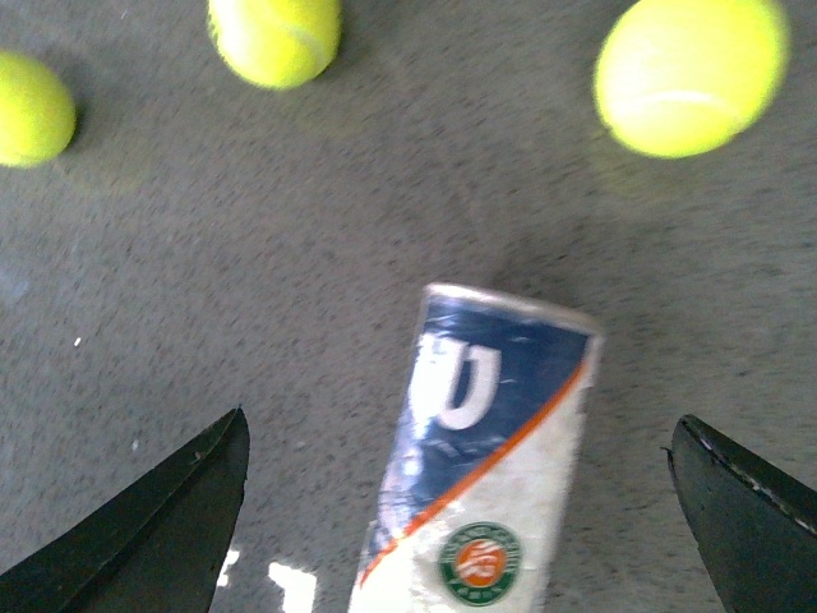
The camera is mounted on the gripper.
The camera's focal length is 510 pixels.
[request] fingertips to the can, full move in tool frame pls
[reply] 0.4 inches right; 3.1 inches down; 1.4 inches forward
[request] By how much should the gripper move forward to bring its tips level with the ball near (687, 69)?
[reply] 5.0 inches
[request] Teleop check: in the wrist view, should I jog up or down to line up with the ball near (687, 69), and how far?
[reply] 2.1 inches up
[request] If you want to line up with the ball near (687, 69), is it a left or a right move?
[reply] right
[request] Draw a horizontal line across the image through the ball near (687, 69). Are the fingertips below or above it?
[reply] below
